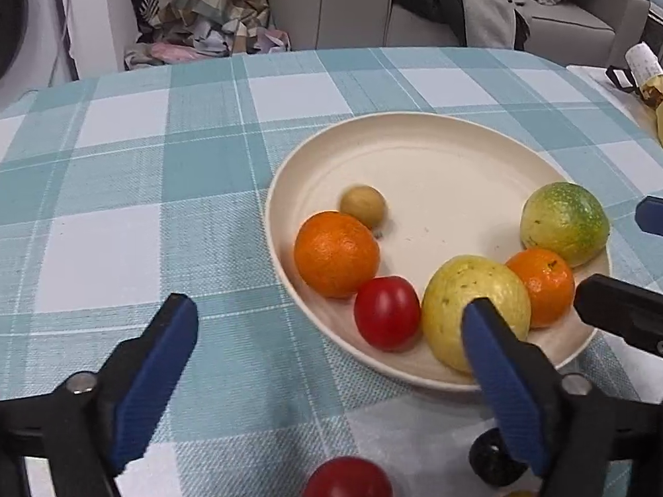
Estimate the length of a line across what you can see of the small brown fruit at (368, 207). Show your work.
Physical size ≈ 2.6 cm
Edge pixels: (343, 192), (385, 217)
Apparent size = sqrt((385 - 343)^2 + (217 - 192)^2) = 49 px
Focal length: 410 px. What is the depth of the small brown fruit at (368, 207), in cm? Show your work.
Distance = focal length * physical size / apparent size = 410 * 2.6 / 49 = 21.8 cm
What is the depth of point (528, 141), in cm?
31.8
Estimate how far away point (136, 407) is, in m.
0.065
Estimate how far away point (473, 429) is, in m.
0.147
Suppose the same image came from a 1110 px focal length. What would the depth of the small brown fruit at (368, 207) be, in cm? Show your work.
Distance = focal length * physical size / apparent size = 1110 * 2.6 / 49 = 58.9 cm
